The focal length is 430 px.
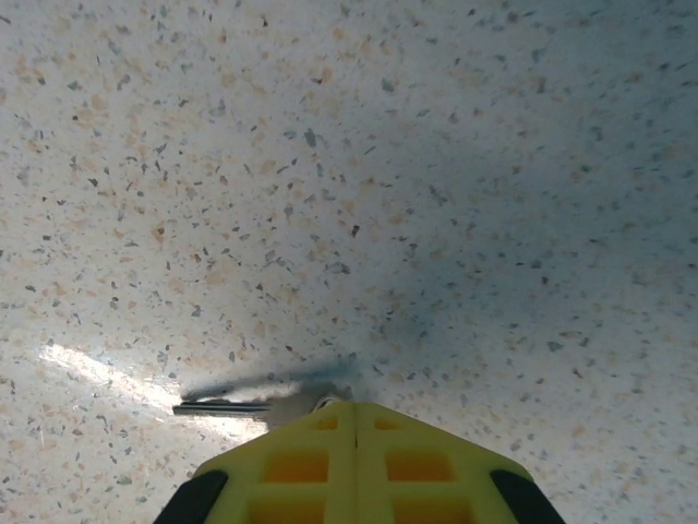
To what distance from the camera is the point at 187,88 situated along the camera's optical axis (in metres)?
0.119

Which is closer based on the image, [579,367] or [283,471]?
[283,471]

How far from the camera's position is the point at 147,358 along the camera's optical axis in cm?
12.7

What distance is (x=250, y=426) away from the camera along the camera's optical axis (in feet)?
0.430

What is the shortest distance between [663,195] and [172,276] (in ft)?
0.490

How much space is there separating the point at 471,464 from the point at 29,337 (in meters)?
0.129

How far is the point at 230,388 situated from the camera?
12.9 cm

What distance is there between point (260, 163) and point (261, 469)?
84mm

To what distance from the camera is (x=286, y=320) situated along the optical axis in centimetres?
12.8

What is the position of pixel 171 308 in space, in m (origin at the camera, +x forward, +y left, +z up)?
(0.126, 0.053, -0.012)

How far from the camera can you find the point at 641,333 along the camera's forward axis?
0.435ft

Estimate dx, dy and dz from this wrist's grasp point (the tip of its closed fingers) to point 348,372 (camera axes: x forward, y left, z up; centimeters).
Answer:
(3.7, 0.2, 0.2)

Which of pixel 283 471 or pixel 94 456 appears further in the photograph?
pixel 94 456

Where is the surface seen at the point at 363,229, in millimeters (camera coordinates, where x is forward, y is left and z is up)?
(126, -4, 11)

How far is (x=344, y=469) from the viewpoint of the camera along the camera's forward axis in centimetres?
6.4

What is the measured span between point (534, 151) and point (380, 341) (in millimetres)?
73

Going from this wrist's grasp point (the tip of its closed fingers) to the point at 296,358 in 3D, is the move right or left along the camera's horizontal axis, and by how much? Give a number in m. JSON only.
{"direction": "left", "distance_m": 0.018}

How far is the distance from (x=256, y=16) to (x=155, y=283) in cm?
8.1

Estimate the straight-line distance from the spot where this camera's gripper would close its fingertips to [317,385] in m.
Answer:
0.039

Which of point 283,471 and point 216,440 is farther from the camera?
point 216,440

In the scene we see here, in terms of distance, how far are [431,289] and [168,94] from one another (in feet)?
0.309

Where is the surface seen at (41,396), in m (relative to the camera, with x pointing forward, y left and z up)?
(0.127, 0.093, -0.039)

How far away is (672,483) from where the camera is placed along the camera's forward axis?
138 mm

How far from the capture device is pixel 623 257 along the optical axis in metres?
0.130

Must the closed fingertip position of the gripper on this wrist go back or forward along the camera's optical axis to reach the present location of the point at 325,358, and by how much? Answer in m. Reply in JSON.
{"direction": "forward", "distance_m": 0.037}
